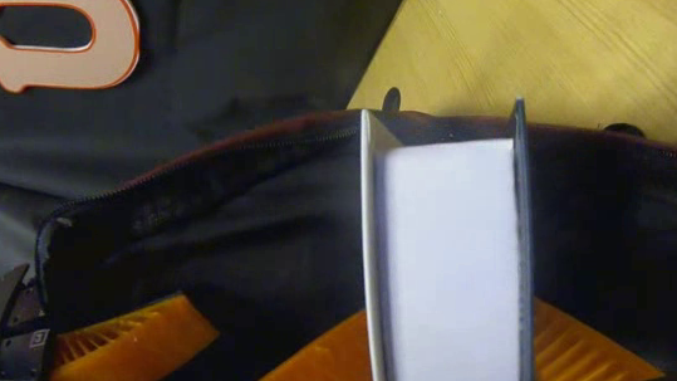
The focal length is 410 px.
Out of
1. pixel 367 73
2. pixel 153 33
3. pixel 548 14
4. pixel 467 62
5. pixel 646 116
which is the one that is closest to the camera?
pixel 646 116

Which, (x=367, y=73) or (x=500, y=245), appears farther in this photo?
(x=367, y=73)

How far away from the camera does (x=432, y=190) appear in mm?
103

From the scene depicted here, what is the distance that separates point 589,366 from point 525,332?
24 mm

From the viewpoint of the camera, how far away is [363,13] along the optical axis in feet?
1.744

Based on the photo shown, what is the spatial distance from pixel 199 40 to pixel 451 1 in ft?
1.143

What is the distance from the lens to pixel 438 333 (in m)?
0.096

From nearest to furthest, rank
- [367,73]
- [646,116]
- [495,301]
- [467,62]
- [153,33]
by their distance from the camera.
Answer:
[495,301], [646,116], [467,62], [153,33], [367,73]

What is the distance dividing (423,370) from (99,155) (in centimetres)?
78.7

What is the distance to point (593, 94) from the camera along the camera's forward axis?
0.796ft

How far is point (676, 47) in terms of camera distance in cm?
17.0

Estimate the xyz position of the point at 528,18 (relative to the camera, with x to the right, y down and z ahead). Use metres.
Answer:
(0.169, -0.178, 0.303)

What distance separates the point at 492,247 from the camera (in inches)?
3.70

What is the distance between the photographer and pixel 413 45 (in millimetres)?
508

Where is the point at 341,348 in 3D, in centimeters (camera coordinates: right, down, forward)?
(-0.2, 5.6, 11.7)

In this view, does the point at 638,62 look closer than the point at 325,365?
No

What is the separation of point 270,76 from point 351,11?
17.2 centimetres

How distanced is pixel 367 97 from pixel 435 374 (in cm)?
59.7

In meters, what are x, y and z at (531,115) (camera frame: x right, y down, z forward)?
(0.164, -0.071, 0.307)

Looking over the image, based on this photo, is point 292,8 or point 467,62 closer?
point 467,62

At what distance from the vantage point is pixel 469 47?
39.0cm

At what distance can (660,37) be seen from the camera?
0.181 meters
